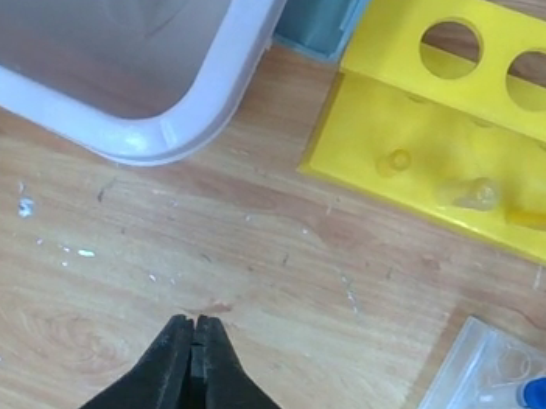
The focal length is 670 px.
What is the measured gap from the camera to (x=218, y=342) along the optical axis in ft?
0.41

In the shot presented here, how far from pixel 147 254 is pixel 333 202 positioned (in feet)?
0.33

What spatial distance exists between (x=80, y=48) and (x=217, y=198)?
0.348 feet

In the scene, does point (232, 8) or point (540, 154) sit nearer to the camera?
point (232, 8)

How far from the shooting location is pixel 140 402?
0.304ft

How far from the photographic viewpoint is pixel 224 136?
13.48 inches

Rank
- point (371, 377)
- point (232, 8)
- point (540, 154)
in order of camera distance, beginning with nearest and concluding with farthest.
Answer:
point (232, 8)
point (540, 154)
point (371, 377)

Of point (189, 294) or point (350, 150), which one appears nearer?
point (350, 150)

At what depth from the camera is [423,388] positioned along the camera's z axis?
336 mm

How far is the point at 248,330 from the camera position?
34.2 centimetres

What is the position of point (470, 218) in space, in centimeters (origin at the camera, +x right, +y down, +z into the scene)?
(9.1, 0.7, 31.8)

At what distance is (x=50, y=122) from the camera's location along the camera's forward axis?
0.20 meters

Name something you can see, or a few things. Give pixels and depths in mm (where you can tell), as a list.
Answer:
- clear rack (501,361)
- bin (221,48): 196 mm

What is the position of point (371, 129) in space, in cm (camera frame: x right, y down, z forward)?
(4.5, -3.5, 32.3)

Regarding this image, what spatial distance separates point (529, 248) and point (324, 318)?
102 mm

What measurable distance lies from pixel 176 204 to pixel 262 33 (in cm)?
16.2

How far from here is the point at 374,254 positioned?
0.34m

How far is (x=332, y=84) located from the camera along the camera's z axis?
338 mm
